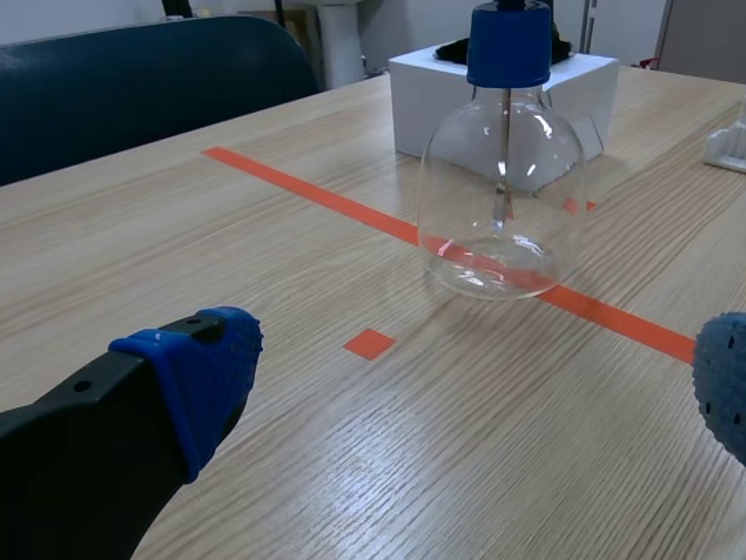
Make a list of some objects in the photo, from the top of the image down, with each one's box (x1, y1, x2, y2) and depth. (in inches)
- clear glass bottle: [417, 1, 586, 299], 10.5 in
- black cloth: [435, 28, 571, 65], 17.6 in
- white box: [390, 47, 619, 160], 17.4 in
- orange tape: [204, 147, 695, 365], 11.1 in
- orange tape: [344, 329, 396, 360], 11.1 in

